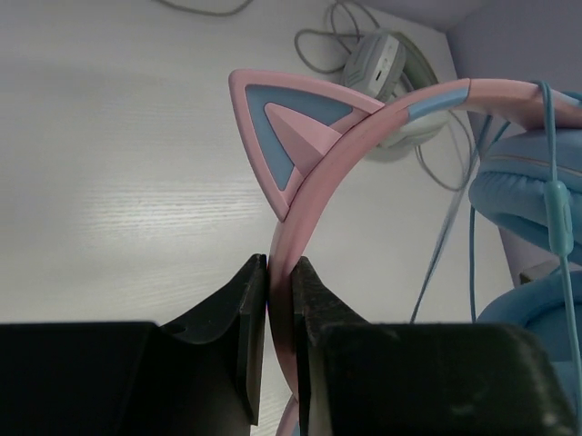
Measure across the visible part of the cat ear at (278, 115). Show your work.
True size ≈ 4.0 cm
Opposite edges: (231, 74), (324, 155)
Size in the image = √((324 − 231)² + (155 − 74)²) = 123 px
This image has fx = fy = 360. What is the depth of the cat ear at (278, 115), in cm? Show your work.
Depth = focal length × true size / size in the image = 360 × 4.0 / 123 = 11.7 cm
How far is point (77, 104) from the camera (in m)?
0.334
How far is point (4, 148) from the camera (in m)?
0.297
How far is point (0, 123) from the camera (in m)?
0.299
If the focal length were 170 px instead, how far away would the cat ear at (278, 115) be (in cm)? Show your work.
Depth = focal length × true size / size in the image = 170 × 4.0 / 123 = 5.5 cm
